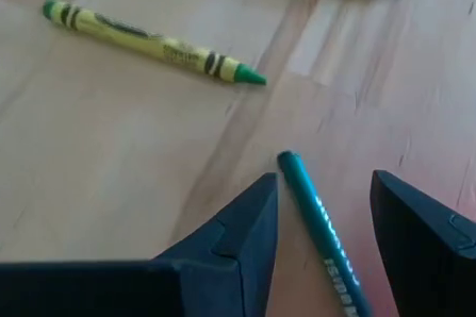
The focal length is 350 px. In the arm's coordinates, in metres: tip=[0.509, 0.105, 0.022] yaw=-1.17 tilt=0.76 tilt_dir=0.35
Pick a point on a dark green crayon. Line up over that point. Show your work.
Dark green crayon: pixel (318, 223)
Spot straight below the gripper: (319, 193)
Error right in the picture ≈ 0.000 m
Error up in the picture ≈ -0.010 m
Picture right, in the arm's axes = (cos(yaw), sin(yaw)) = (cos(-1.17), sin(-1.17)) = (0.390, -0.921)
Picture up, in the arm's axes = (-sin(yaw), cos(yaw)) = (0.921, 0.390)
Move = error right × picture right + error up × picture up = 0.000 × (0.390, -0.921) + (-0.010) × (0.921, 0.390) = (-0.009, -0.004) m
Target = tip + move = (0.509, 0.105) + (-0.009, -0.004) = (0.500, 0.101) m
Distance to move = √((-0.009)² + (-0.004)²) = 0.010 m
Lined up to begin with (within 0.02 m)? 0.010 < 0.02, so yes
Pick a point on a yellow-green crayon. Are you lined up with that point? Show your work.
Yellow-green crayon: pixel (153, 40)
Spot straight below the gripper: (319, 193)
Error right in the picture ≈ -0.063 m
Error up in the picture ≈ 0.057 m
Picture right, in the arm's axes = (cos(yaw), sin(yaw)) = (cos(-1.17), sin(-1.17)) = (0.390, -0.921)
Picture up, in the arm's axes = (-sin(yaw), cos(yaw)) = (0.921, 0.390)
Move = error right × picture right + error up × picture up = -0.063 × (0.390, -0.921) + 0.057 × (0.921, 0.390) = (0.028, 0.080) m
Target = tip + move = (0.509, 0.105) + (0.028, 0.080) = (0.537, 0.185) m
Distance to move = √(0.028² + 0.080²) = 0.085 m
Lined up (within 0.02 m)? 0.085 ≥ 0.02, so no
